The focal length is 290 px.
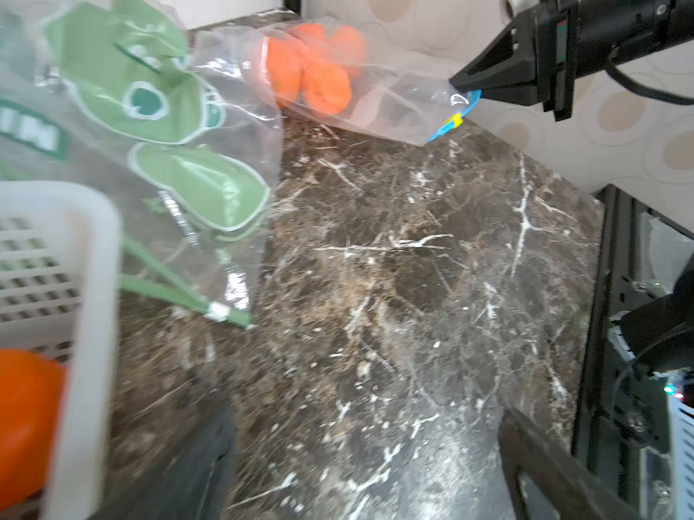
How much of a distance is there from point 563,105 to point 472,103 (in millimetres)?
78

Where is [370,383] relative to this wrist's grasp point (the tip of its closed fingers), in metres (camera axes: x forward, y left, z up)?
(0.156, -0.015, -0.050)

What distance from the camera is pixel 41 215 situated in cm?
17.3

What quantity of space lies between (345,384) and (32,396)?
0.18 metres

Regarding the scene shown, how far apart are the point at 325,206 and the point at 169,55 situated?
204mm

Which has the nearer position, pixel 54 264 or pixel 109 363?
pixel 109 363

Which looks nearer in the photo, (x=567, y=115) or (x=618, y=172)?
(x=567, y=115)

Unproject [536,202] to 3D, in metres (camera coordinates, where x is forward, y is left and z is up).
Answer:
(0.426, -0.289, 0.082)

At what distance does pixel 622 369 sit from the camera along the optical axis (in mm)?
291

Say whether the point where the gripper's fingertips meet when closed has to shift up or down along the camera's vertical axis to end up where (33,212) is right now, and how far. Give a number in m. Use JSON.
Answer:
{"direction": "up", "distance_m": 0.074}

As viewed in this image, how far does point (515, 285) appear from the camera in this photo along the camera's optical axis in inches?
13.24

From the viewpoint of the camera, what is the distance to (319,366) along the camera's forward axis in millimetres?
251

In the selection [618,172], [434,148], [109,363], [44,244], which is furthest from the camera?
[618,172]

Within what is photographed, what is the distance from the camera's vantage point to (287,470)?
0.21 metres

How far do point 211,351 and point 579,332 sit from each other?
382mm

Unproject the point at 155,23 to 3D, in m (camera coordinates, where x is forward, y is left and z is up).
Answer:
(0.296, 0.186, 0.217)

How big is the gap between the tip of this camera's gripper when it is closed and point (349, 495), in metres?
0.16

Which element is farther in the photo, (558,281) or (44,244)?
(558,281)

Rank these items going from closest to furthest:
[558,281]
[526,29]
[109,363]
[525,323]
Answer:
[109,363] < [526,29] < [525,323] < [558,281]

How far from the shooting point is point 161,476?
0.07 m

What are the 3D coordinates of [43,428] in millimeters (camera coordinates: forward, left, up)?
(153, 149, -78)

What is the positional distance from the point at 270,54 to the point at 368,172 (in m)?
0.17

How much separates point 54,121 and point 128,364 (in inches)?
6.89

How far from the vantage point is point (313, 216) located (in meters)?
0.33

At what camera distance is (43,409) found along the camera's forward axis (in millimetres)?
154

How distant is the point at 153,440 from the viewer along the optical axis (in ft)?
0.68

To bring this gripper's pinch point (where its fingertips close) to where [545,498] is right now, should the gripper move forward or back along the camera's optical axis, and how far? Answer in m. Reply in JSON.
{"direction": "back", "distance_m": 0.023}
